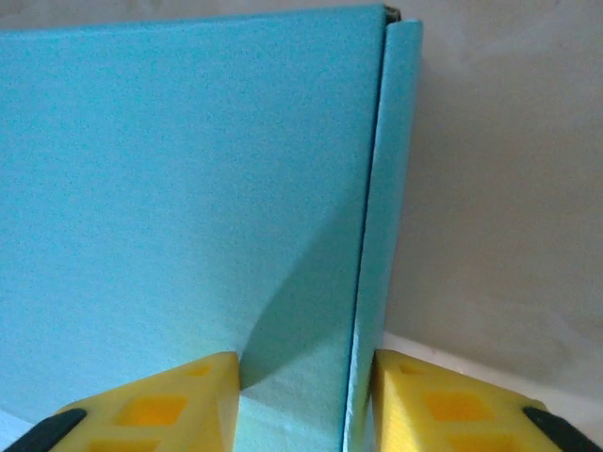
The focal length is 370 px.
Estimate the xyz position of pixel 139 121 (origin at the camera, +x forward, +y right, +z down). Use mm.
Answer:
(96, -42, -29)

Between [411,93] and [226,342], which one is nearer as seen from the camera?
[411,93]

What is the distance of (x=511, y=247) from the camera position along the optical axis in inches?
3.51

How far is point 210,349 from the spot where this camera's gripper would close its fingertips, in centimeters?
2.9

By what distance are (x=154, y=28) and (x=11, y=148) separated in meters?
0.067

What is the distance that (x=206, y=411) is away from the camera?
6.5 cm

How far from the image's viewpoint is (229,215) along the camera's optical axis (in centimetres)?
9.3

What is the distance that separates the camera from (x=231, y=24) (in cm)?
8.2

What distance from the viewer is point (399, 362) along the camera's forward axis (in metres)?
0.083

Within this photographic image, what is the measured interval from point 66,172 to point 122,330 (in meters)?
0.052

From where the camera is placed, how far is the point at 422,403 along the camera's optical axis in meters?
0.066

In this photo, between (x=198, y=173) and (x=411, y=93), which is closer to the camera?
(x=411, y=93)

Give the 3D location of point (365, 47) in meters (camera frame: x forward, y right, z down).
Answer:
(0.072, 0.012, -0.035)

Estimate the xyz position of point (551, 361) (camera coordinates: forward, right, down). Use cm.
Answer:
(9.1, 6.2, 3.3)

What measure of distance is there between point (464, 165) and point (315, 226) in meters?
0.039

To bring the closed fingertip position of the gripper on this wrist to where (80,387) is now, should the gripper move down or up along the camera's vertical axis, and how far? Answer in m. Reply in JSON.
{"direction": "down", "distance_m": 0.021}

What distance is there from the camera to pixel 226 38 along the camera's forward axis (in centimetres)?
8.3

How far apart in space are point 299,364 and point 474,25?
9.0 centimetres

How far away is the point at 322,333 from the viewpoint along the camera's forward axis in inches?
3.55

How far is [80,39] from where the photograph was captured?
9.8cm

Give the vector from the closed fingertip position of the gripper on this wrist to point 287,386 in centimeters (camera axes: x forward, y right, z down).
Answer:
(0.5, -0.4, 0.6)

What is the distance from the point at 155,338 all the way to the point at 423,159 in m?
0.092

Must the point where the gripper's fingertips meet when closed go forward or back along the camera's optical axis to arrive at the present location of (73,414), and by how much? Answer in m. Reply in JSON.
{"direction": "back", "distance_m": 0.031}

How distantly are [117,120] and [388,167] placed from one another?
0.073 m
